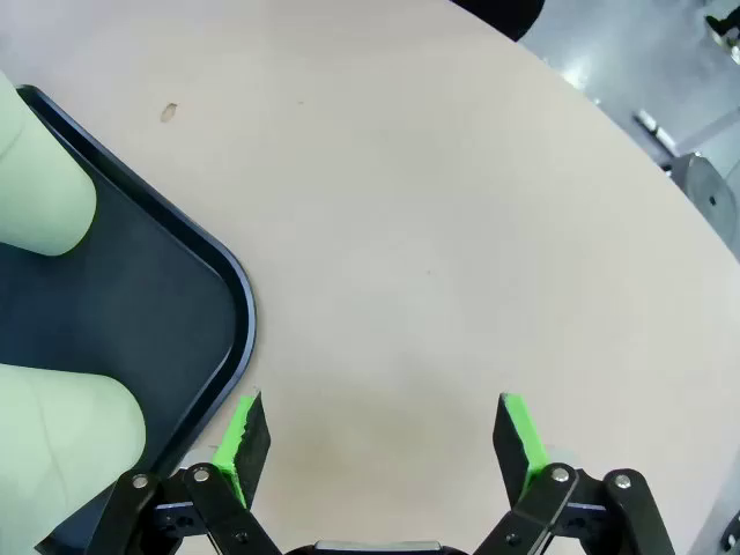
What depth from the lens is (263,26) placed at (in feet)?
0.81

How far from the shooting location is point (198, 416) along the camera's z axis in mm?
207

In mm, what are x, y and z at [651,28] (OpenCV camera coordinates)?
(1267, -1130, 1230)

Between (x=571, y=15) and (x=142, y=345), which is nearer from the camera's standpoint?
(x=142, y=345)

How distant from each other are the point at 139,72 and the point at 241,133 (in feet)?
0.33

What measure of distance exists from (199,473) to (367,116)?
21.8cm

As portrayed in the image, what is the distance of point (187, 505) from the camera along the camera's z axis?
85mm

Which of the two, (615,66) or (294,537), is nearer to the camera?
(294,537)

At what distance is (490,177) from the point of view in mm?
244

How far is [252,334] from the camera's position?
0.22 metres

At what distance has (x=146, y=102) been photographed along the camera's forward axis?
23.8 centimetres

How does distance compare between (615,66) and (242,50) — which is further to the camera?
(615,66)

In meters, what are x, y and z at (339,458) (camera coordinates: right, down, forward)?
(-0.010, 0.094, 0.223)

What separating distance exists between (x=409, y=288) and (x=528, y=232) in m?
0.08

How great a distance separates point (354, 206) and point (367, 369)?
0.302 ft

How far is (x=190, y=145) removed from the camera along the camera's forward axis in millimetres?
236

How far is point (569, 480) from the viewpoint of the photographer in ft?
0.28

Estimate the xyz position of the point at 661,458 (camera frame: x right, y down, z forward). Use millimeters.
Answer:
(214, 118, 224)

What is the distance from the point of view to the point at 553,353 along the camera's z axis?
23.8 centimetres

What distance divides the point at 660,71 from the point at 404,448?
70.85 inches
